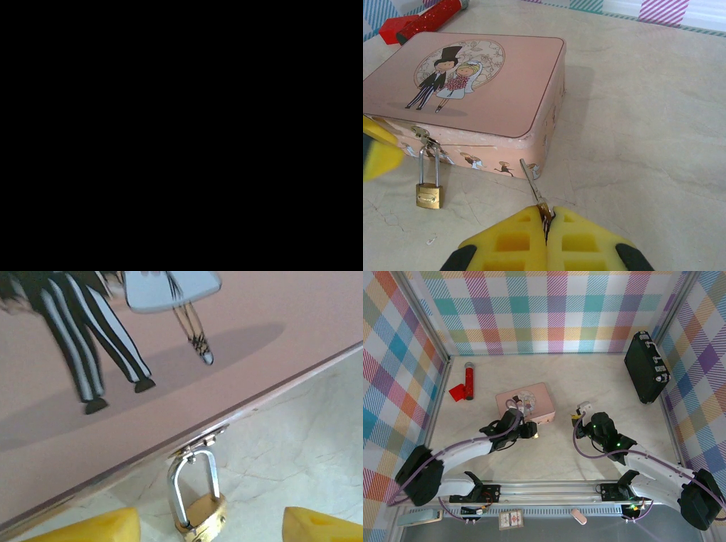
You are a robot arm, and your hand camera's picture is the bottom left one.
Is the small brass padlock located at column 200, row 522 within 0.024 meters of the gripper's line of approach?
No

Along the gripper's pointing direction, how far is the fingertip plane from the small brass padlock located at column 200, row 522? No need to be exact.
0.04 meters

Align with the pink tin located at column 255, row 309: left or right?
Right

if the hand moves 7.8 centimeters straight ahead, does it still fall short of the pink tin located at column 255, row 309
No

